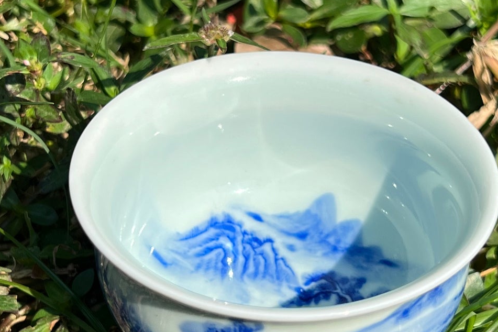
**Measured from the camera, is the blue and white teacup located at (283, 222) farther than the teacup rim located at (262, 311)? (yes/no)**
Yes

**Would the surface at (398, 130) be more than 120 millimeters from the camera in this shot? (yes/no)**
Yes

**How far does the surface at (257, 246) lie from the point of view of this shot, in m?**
~0.295 meters

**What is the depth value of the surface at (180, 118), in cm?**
~28.0 centimeters

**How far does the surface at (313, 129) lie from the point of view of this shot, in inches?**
~11.5 inches

